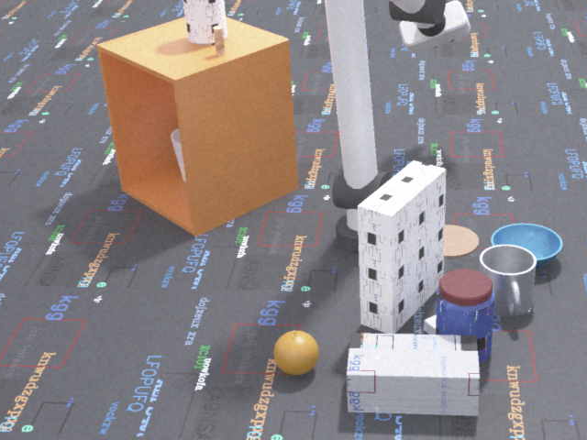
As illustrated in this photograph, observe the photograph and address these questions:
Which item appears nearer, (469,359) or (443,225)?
(469,359)

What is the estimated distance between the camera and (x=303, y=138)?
2.050m

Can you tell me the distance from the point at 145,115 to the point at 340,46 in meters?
0.557

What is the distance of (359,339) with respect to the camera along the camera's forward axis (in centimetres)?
133.2

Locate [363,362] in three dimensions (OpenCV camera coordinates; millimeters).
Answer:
(95, 194, 1289)

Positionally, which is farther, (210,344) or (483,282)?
(210,344)

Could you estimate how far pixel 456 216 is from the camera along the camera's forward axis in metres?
1.732

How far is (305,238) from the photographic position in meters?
1.698

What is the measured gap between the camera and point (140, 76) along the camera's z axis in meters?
1.816

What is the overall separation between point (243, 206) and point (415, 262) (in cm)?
44.7

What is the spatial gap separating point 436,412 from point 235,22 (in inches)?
34.45

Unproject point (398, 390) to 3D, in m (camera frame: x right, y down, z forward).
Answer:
(0.141, 0.228, 1.272)

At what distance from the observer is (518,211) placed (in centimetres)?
173.6

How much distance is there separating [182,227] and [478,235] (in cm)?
53.6

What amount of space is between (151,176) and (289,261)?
1.403ft

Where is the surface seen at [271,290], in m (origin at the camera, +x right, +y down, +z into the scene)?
(-0.037, 0.116, 1.567)

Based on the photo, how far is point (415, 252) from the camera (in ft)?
4.700

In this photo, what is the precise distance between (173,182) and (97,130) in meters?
0.353

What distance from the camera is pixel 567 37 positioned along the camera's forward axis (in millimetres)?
2482

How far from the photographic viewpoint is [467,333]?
1.333 metres
